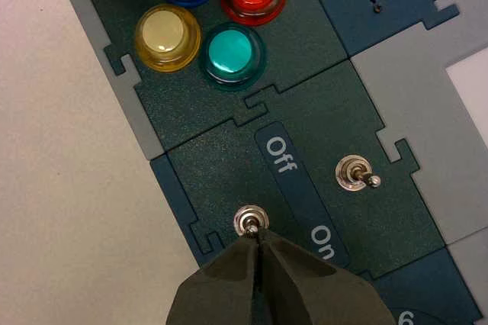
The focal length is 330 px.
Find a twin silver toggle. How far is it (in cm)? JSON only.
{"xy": [354, 173], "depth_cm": 14.8}
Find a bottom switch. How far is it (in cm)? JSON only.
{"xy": [249, 220], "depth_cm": 15.7}
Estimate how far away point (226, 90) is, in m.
0.158
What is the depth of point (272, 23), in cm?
15.7
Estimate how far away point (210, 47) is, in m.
0.150
